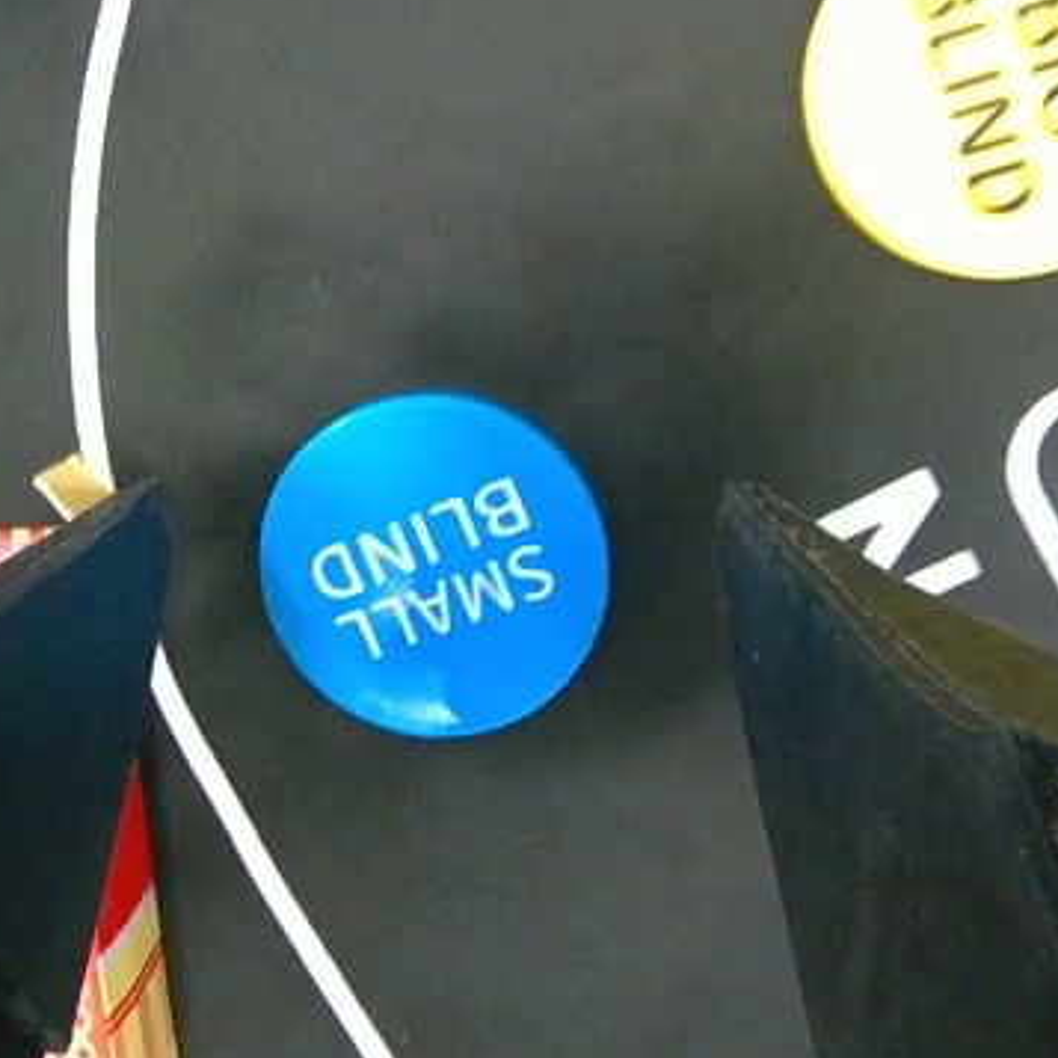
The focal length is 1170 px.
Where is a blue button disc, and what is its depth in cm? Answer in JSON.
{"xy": [431, 561], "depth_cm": 15.8}
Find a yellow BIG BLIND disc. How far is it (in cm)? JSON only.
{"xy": [1017, 45], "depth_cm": 14.6}
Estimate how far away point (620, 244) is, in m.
0.160
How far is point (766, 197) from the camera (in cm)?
15.7
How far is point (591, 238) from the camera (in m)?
0.161
